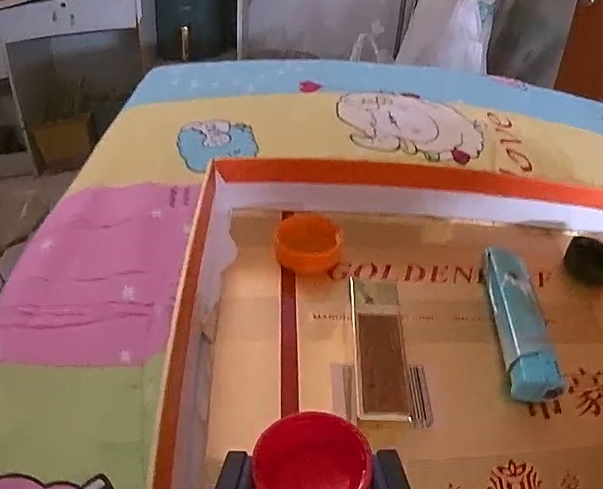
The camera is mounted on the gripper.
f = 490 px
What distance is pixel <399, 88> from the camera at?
41.1 cm.
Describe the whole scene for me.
A shallow box with an orange rim sits on a table covered with a colourful cartoon-print cloth. Inside it are a few small items, including round plastic caps, a teal lighter-like object and a small flat case with a brown panel. A red cap is at the bottom between dark gripper tips, and furniture can be seen in the background.
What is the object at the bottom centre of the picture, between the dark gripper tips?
It is a round red plastic cap.
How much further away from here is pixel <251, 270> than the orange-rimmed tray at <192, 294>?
4.1 cm.
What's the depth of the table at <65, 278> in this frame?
21.1 cm.
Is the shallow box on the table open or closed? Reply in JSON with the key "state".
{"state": "open"}
